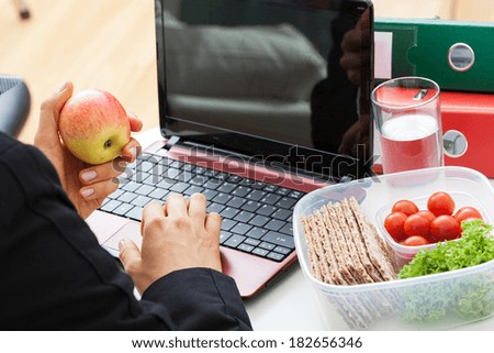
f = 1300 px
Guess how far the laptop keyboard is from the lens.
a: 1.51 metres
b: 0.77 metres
a
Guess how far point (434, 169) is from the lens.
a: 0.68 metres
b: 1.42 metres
b
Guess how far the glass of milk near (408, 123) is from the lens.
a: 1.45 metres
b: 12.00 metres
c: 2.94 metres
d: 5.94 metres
a
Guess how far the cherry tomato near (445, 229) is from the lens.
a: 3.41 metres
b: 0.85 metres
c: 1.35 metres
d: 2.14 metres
c
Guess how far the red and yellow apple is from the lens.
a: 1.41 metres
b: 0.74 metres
a
